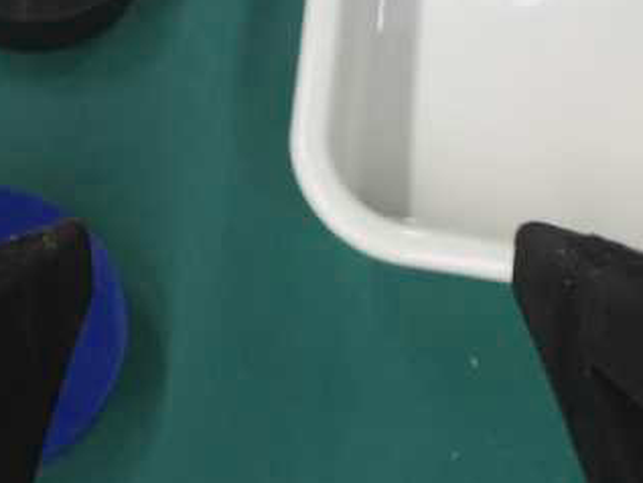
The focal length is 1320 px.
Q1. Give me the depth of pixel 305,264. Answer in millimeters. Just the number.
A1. 373

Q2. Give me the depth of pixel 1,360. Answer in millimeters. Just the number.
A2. 120

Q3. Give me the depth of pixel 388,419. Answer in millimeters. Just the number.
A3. 361

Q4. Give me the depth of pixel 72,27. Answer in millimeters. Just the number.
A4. 371

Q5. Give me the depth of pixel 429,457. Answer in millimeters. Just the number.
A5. 359

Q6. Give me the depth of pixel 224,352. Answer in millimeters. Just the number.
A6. 359

